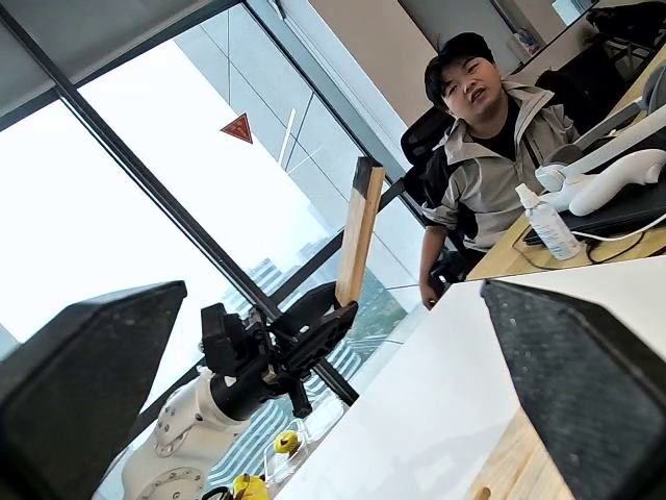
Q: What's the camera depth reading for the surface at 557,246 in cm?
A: About 50.3 cm
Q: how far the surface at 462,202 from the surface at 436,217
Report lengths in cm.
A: About 10.0 cm
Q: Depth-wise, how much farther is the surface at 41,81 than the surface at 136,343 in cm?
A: About 123.3 cm
